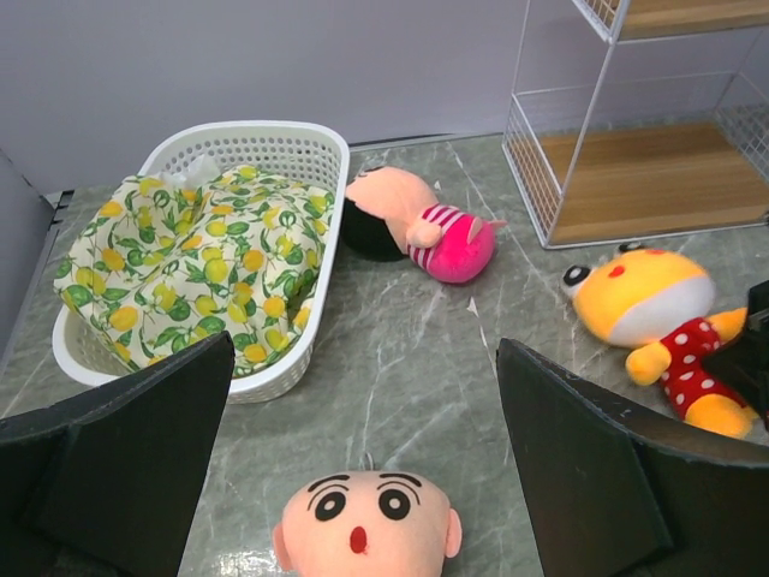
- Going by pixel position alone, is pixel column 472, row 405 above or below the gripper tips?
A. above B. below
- B
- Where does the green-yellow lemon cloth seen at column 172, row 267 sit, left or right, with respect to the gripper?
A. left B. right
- A
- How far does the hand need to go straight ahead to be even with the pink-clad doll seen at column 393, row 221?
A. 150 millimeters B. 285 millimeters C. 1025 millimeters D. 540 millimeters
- B
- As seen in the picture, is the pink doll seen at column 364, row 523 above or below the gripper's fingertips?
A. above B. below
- B
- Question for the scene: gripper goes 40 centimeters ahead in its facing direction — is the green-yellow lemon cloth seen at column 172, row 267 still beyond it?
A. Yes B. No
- B
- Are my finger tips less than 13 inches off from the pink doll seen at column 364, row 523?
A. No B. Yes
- B
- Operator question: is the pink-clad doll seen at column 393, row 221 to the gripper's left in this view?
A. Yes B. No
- B
